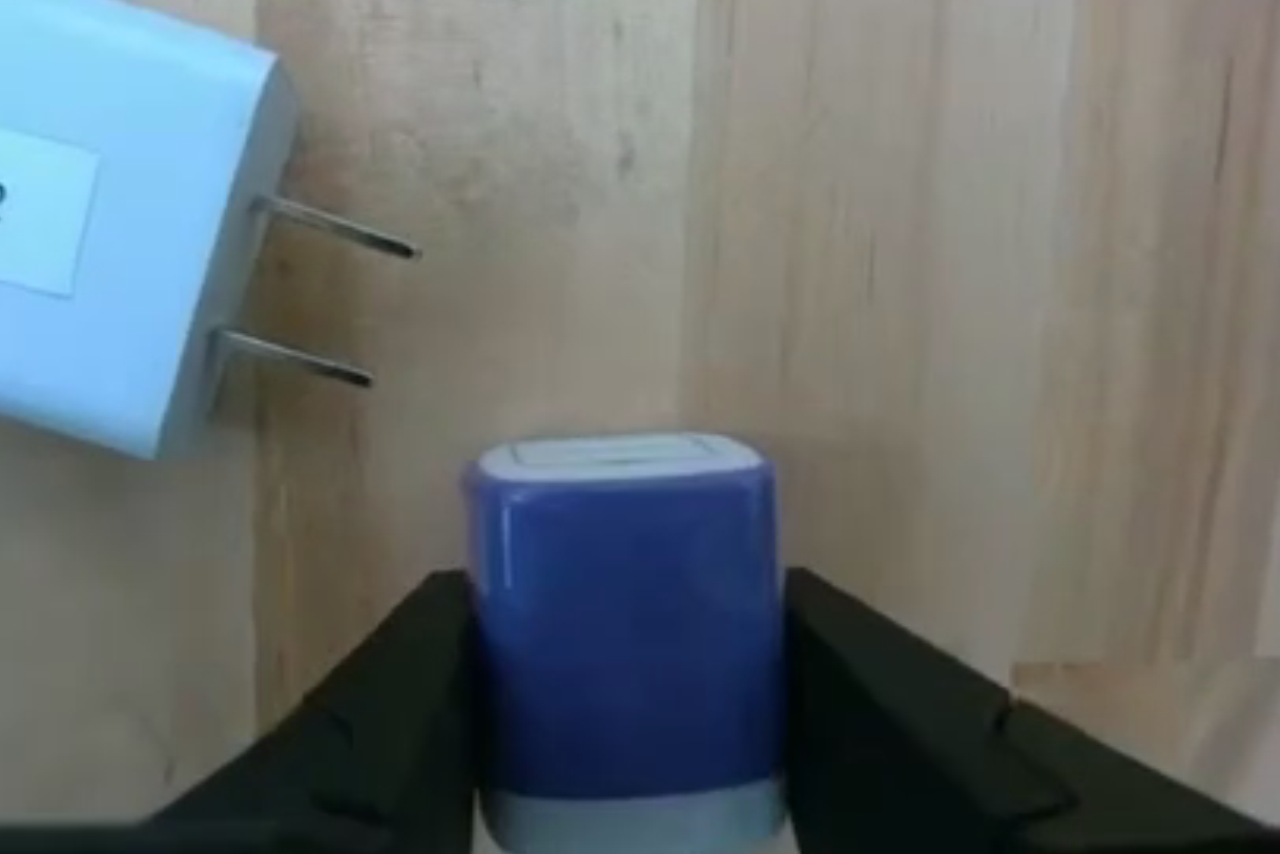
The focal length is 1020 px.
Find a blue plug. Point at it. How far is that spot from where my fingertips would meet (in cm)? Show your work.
Where the fingertips would meet: at (633, 609), depth: about 11.0 cm
Blue plug: at (625, 521), depth: about 8.4 cm
Forward = object depth - fingertip depth = 8.4 - 11.0 = -2.6 cm
Right of the fingertips: about -0.3 cm
Down from the fingertips: about -1.2 cm
Straight-line distance = sqrt(forward^2 + right^2 + down^2) = sqrt((-2.6)^2 + (-0.3)^2 + (-1.2)^2) = 2.9 cm
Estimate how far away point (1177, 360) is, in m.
0.12
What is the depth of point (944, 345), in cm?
11.3
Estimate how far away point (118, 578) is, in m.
0.10
